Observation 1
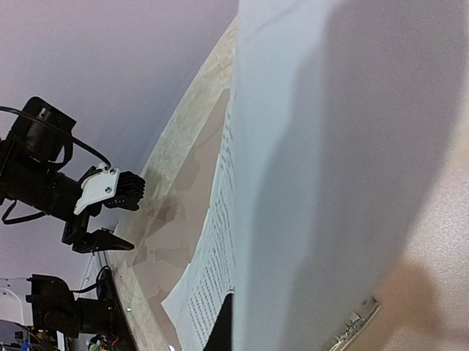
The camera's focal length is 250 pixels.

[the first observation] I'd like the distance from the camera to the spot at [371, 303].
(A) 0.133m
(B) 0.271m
(A) 0.133m
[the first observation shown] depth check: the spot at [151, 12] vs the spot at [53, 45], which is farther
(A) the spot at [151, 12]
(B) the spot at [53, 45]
(A) the spot at [151, 12]
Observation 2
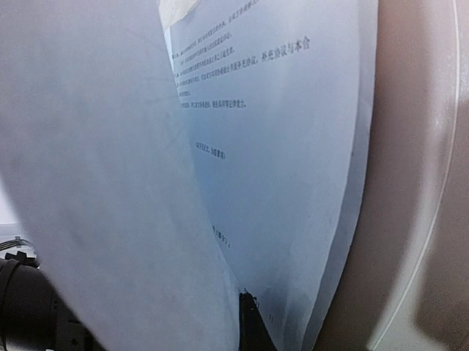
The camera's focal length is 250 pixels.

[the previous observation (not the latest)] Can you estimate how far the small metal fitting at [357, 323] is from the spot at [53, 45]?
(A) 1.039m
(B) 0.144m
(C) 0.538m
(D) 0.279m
(C) 0.538m
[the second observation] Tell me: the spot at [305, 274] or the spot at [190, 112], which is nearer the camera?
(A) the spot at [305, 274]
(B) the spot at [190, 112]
(A) the spot at [305, 274]
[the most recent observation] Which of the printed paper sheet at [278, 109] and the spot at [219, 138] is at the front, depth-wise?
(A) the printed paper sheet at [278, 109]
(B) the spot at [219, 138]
(A) the printed paper sheet at [278, 109]
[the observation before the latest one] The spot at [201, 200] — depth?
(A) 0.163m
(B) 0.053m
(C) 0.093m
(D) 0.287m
(D) 0.287m
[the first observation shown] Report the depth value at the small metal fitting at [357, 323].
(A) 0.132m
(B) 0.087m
(A) 0.132m
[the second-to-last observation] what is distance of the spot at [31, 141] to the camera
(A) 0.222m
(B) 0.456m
(A) 0.222m
